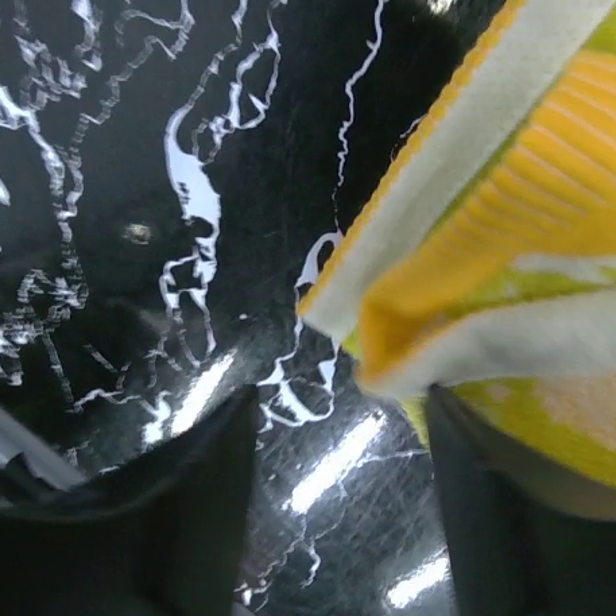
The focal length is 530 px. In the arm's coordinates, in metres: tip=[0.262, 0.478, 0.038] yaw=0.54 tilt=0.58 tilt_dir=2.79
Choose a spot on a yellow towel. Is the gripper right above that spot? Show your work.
Yellow towel: at (560, 255)
Going straight down, the gripper lands at: (366, 365)
Gap right in the picture: about 0.052 m
Gap up in the picture: about 0.047 m
Picture right, in the arm's axes = (cos(yaw), sin(yaw)) = (cos(0.54), sin(0.54)) = (0.858, 0.514)
Picture up, in the arm's axes = (-sin(yaw), cos(yaw)) = (-0.514, 0.858)
Move = gap right * picture right + gap up * picture up = 0.052 * (0.858, 0.514) + 0.047 * (-0.514, 0.858) = (0.020, 0.067) m
Target = tip + move = (0.262, 0.478) + (0.020, 0.067) = (0.282, 0.545) m
Length of the move = sqrt(0.020^2 + 0.067^2) = 0.070 m
Lined up (within 0.02 m)? 0.070 >= 0.02, so no
